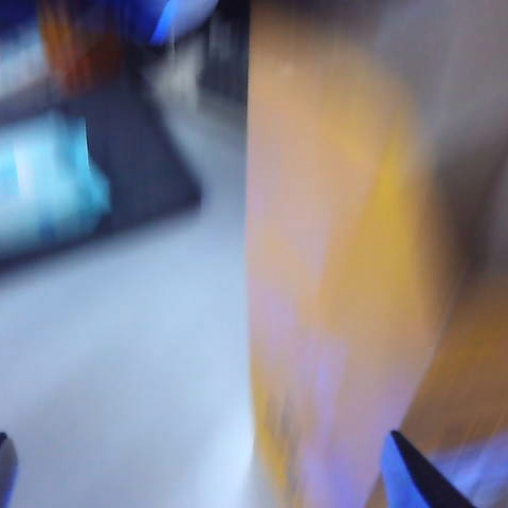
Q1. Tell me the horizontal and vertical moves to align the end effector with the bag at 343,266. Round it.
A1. 3 centimetres to the right; 1 centimetre up

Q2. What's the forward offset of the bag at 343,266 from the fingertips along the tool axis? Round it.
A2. about 5 centimetres

